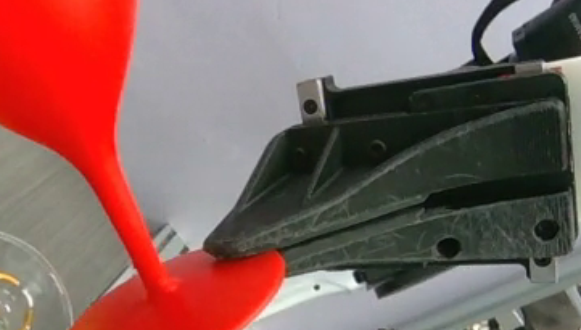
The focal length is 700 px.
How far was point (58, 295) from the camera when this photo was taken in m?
0.31

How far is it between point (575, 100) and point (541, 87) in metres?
0.01

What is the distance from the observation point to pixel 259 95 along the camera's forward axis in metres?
0.87

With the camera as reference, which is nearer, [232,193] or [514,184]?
[514,184]

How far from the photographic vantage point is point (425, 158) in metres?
0.24

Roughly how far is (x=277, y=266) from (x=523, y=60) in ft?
0.57

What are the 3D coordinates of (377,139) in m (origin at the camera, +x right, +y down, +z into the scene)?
(0.030, -0.009, 0.263)

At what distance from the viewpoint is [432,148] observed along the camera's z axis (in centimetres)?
23.7

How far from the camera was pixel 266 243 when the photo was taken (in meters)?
0.21

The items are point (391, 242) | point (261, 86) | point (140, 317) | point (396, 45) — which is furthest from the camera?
point (261, 86)

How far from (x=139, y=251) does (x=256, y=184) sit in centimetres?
6.1

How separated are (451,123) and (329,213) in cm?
6.0

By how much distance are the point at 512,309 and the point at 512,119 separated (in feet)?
2.22

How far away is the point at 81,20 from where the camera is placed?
162 millimetres

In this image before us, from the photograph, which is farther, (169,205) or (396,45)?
(169,205)

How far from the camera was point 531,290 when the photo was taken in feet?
2.80

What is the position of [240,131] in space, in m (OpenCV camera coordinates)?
(-0.067, -0.042, 0.900)

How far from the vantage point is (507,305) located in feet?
2.83

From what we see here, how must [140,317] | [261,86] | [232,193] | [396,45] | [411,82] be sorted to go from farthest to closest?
1. [232,193]
2. [261,86]
3. [396,45]
4. [411,82]
5. [140,317]

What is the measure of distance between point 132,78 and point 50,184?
17.8cm

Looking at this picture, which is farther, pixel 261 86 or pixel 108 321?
pixel 261 86

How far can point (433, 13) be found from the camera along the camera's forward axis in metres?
0.79

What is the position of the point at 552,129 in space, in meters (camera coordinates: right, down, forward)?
(0.082, -0.010, 0.240)
